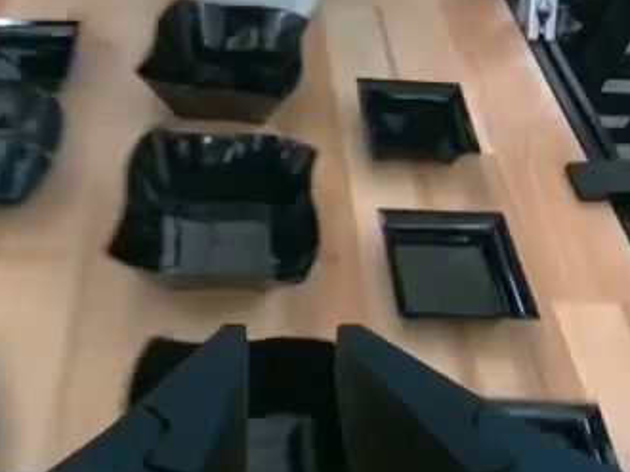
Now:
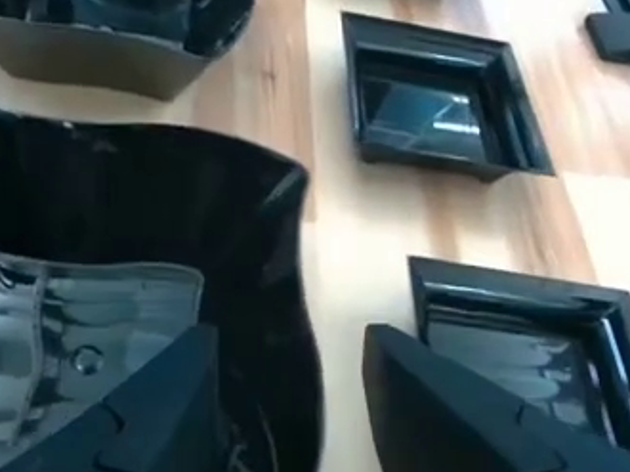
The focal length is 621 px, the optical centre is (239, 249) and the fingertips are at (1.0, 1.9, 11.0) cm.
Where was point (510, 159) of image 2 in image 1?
[512, 305]
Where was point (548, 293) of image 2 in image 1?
[546, 407]
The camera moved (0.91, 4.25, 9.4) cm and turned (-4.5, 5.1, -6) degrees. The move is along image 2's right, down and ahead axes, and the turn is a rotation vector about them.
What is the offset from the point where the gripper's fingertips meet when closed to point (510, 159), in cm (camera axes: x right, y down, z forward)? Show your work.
Same point in image 1: (512, 305)
Lens distortion: small
With the camera's turn undone = (512, 305) rotated by (4.5, -5.1, 6) degrees = (443, 279)
Disparity in y = 279 - 159 = 120 px
Pixels from centre = 279 - 249 = 30 px
Depth = (focal length * move down - pixels from centre * move ahead) / disparity = (621 * 4.25 - 30 * 9.4) / 120 = (2639.25 - 282) / 120 = 2357.25 / 120 = 19.6 cm
Right of the camera = (x - centre x) * depth / focal length = (510 - 239) * 19.6 / 621 = 8.6 cm
Down from the camera = (y - centre y) * depth / focal length = (159 - 249) * 19.6 / 621 = -2.8 cm
From the fingertips = (right, down, depth) - fingertips = (8.6, -2.8, 19.6) - (1.0, 1.9, 11.0) = (7.6, -4.7, 8.6) cm
Between the fingers? no
